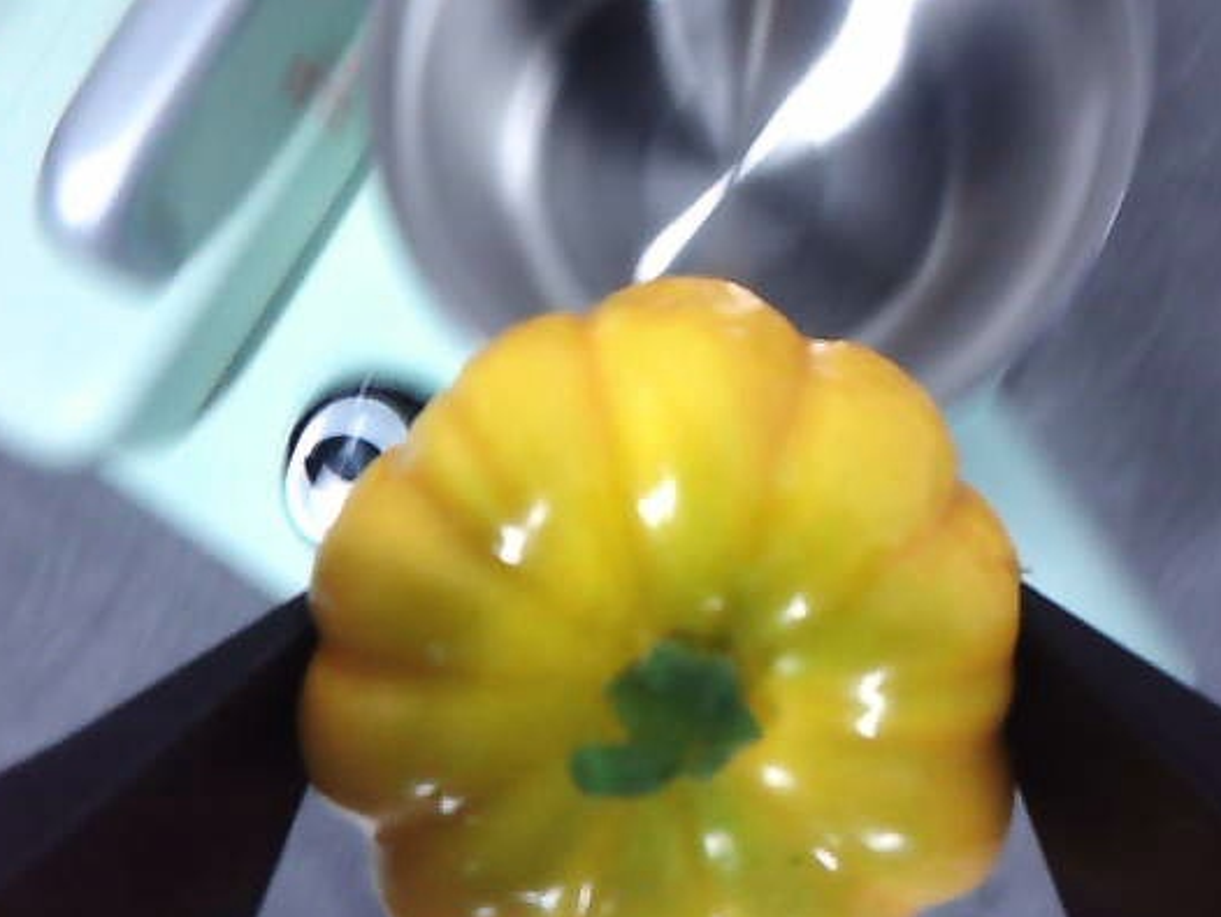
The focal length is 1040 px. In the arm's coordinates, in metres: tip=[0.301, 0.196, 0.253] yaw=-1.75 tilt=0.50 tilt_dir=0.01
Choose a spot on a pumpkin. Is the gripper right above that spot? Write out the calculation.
Pumpkin: at (662, 616)
Going straight down, the gripper lands at: (665, 616)
Gap right in the image ≈ 0.001 m
Gap up in the image ≈ 0.003 m
Image right, in the arm's axes = (cos(yaw), sin(yaw)) = (cos(-1.75), sin(-1.75)) = (-0.178, -0.984)
Image up, in the arm's axes = (-sin(yaw), cos(yaw)) = (0.984, -0.178)
Move = gap right × image right + gap up × image up = 0.001 × (-0.178, -0.984) + 0.003 × (0.984, -0.178) = (0.003, -0.002) m
Goal = tip + move = (0.301, 0.196) + (0.003, -0.002) = (0.304, 0.194) m
Distance to move = √(0.003² + (-0.002)²) = 0.004 m
Lined up (within 0.02 m)? 0.004 < 0.02, so yes
